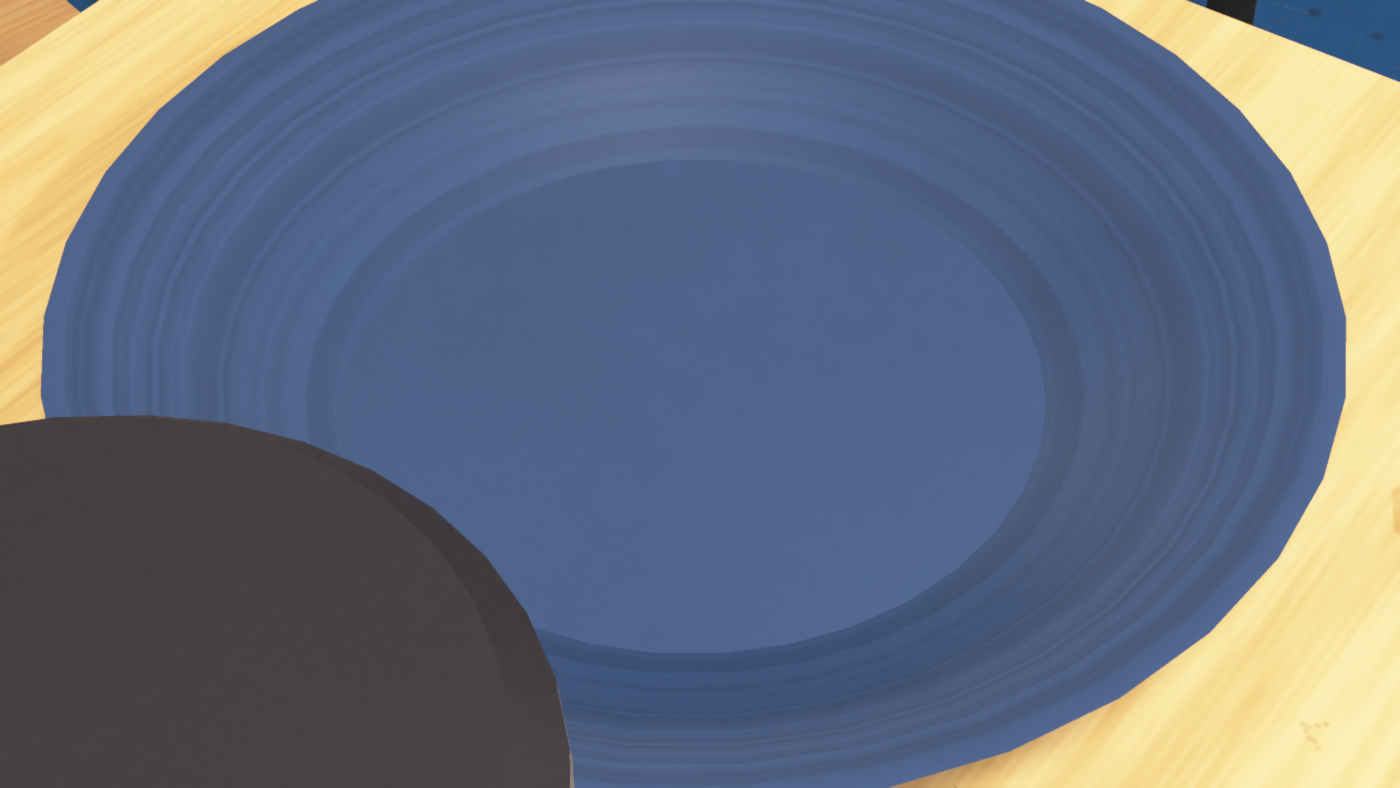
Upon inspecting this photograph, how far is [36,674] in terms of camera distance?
0.558 ft

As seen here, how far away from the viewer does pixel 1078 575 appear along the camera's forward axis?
11.99 inches

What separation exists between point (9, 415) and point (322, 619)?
0.18 meters

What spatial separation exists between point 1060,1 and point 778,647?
0.392ft

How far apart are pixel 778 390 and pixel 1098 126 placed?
2.55 inches

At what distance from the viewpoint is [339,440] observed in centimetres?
33.3

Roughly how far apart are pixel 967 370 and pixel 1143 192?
3.8cm

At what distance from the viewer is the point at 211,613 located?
0.17 meters

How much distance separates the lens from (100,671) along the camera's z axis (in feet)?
0.56

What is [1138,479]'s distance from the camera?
31.7 cm

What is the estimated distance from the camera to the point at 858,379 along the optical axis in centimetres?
34.1

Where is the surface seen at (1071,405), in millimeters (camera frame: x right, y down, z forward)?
(51, 2, 334)

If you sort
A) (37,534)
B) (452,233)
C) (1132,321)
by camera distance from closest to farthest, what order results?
(37,534)
(1132,321)
(452,233)

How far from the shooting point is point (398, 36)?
1.226 ft

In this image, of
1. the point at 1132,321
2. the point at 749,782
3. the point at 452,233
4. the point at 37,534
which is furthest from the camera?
the point at 452,233

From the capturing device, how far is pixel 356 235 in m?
0.36

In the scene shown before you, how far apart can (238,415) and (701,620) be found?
0.227 feet

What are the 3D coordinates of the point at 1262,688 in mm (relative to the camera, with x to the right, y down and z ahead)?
(70, 37, 307)

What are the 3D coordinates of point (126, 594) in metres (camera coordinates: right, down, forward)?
(-0.041, 0.014, 0.175)

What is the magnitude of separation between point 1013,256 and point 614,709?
0.10 metres

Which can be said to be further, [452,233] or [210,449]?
[452,233]

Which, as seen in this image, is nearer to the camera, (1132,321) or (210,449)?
(210,449)
